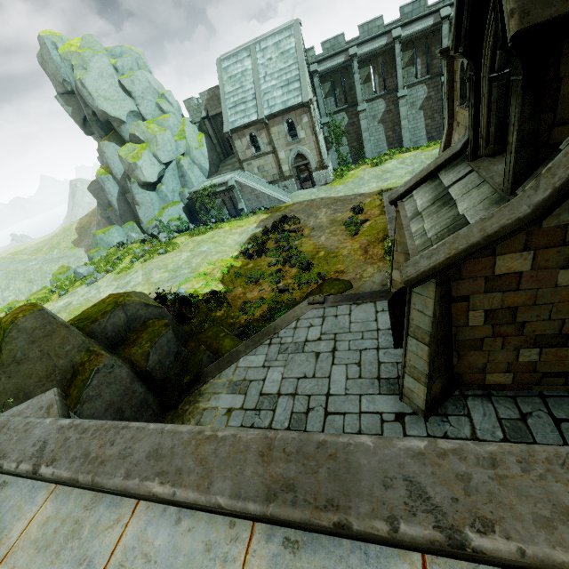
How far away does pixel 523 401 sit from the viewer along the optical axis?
22.2 ft

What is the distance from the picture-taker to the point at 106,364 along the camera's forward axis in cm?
882

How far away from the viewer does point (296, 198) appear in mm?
28578

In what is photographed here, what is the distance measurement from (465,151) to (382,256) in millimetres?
7675

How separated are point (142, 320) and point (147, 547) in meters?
10.0

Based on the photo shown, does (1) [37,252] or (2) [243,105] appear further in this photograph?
(1) [37,252]

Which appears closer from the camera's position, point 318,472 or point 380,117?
point 318,472

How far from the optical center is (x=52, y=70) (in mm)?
32125

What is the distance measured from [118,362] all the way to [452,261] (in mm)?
9844

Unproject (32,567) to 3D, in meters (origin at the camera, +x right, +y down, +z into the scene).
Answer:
(-2.37, 2.66, 2.68)

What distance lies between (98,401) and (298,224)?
18.1 meters

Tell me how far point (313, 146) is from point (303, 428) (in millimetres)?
25978

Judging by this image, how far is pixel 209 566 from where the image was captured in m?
2.25

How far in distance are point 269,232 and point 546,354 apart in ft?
62.4

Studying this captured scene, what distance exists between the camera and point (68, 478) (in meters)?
3.08

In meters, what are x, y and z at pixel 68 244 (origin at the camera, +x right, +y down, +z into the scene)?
(-45.14, -8.28, 59.56)

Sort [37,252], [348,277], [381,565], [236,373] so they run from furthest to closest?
[37,252], [348,277], [236,373], [381,565]

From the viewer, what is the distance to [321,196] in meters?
26.8

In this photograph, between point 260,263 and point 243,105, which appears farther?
point 243,105

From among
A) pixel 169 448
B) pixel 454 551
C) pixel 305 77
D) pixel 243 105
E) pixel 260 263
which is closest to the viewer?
pixel 454 551

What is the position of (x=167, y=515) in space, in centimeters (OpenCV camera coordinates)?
(-109, 216, 266)

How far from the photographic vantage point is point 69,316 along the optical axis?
19.8 meters

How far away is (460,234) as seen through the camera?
518 cm
